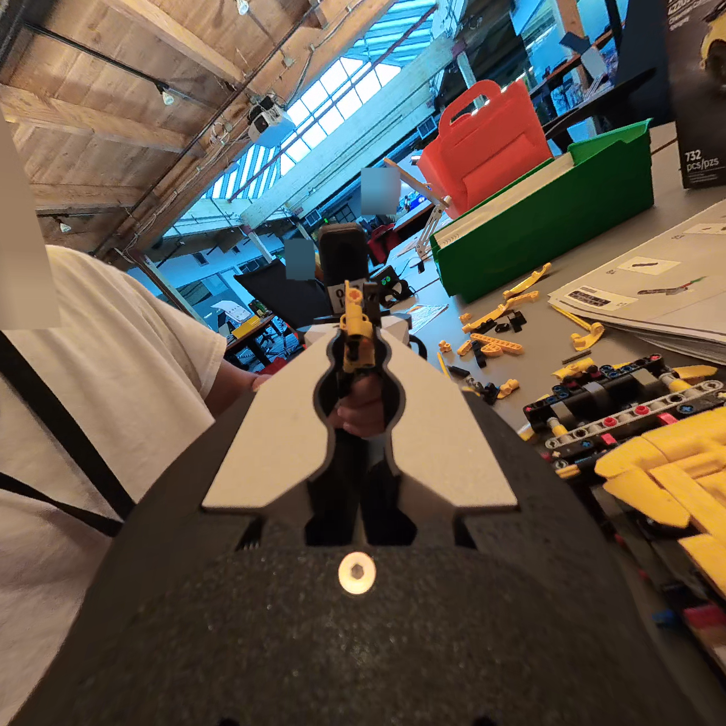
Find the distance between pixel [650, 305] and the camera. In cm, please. 25.3 centimeters
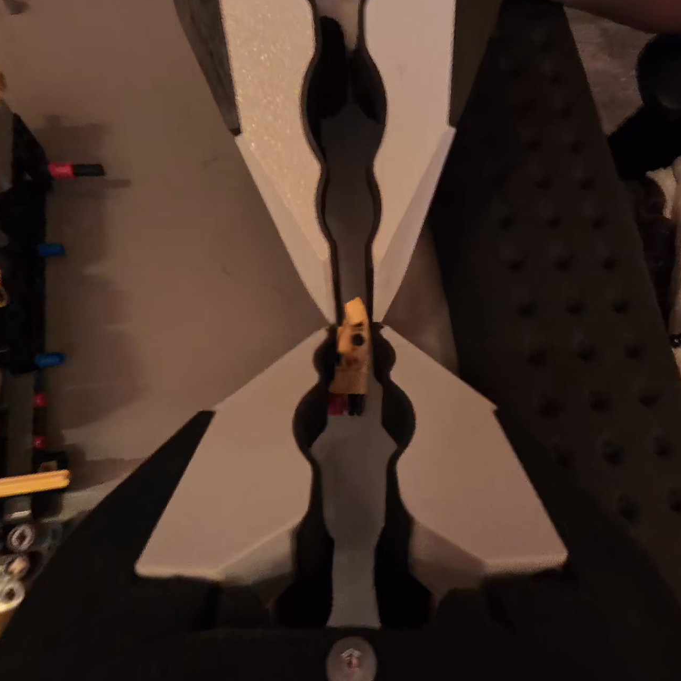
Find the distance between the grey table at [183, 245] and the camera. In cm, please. 19.9 centimeters
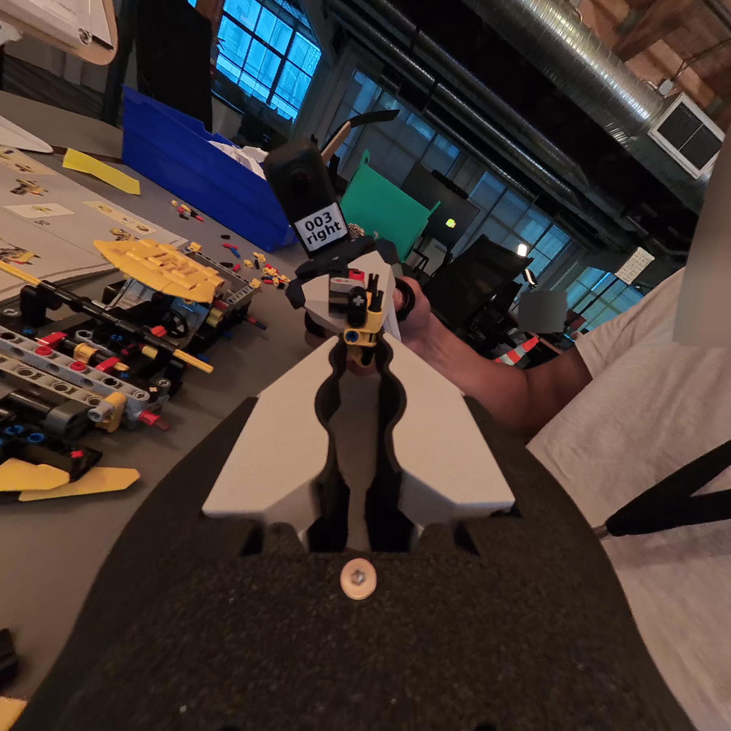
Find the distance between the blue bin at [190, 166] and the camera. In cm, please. 48.5 centimeters
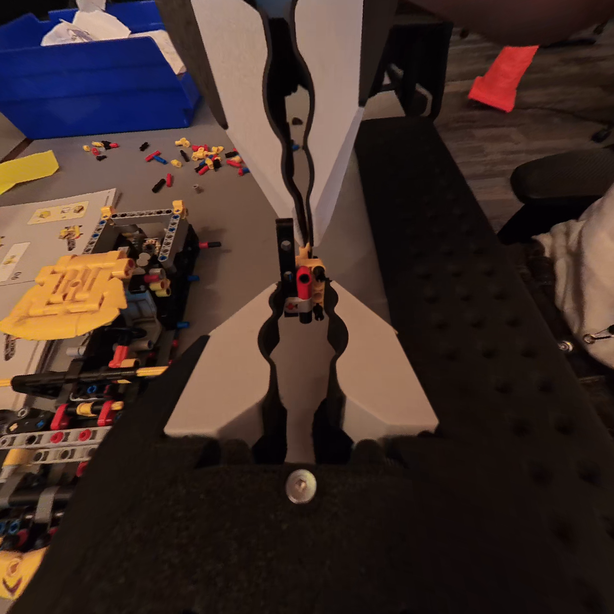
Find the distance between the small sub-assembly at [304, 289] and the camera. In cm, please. 12.9 centimeters
